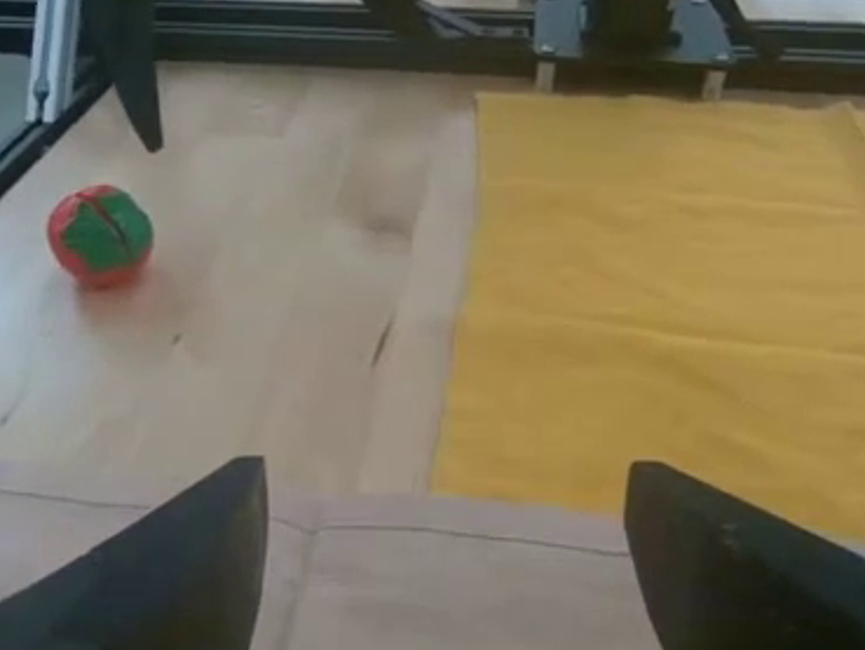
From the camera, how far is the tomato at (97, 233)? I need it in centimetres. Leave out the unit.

33.0

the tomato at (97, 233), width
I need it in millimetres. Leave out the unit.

44

